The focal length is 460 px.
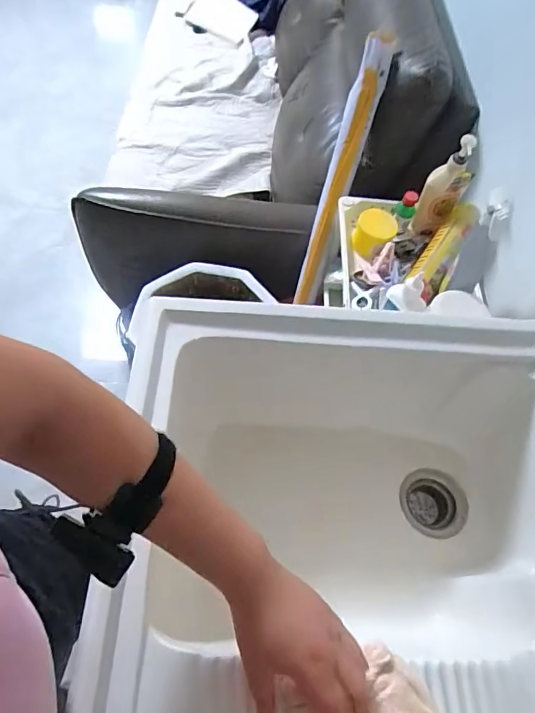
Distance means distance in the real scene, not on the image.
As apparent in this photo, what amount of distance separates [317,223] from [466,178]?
1.188ft

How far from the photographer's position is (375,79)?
1009 mm

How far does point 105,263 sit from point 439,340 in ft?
3.060

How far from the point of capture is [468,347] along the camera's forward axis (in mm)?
647

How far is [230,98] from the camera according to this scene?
5.734ft

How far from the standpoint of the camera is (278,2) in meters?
2.009

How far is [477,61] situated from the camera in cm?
104.5

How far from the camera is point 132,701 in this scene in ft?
1.426

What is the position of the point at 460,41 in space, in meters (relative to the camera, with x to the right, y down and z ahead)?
(0.423, -0.691, 1.012)

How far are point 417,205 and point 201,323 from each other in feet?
2.023

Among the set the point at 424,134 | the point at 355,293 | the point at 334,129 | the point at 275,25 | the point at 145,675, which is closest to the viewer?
the point at 145,675

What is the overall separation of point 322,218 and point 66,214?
1.066 meters

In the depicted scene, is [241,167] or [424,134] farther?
[241,167]

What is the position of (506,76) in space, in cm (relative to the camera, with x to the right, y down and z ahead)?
(56.0, -65.6, 108.0)

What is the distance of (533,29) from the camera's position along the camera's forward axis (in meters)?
0.999

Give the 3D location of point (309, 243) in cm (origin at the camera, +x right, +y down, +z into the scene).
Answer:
(10.6, -28.8, 117.2)

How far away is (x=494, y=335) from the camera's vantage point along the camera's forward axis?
0.653 m

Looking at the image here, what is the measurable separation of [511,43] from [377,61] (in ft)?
1.024

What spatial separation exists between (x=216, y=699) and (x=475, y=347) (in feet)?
1.712

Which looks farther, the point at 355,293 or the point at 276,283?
the point at 276,283

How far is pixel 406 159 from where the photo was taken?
1115 millimetres

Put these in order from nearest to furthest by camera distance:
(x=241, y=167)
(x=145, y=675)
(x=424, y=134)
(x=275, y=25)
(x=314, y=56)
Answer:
(x=145, y=675) → (x=424, y=134) → (x=241, y=167) → (x=314, y=56) → (x=275, y=25)

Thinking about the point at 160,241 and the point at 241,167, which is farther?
the point at 241,167
